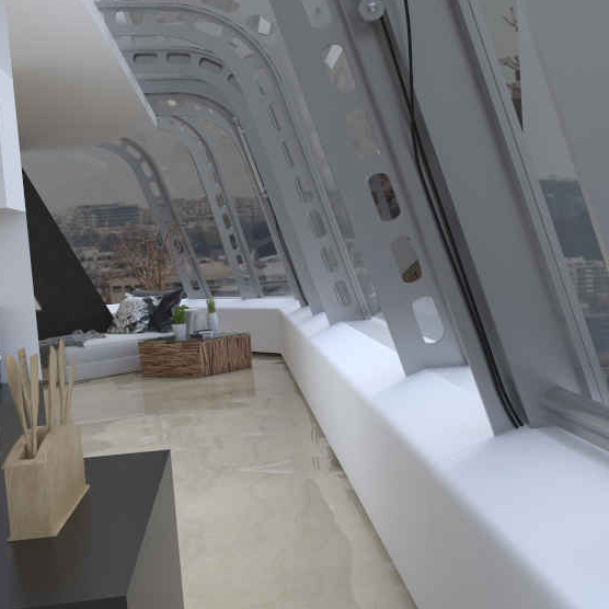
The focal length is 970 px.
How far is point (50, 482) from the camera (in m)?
1.70
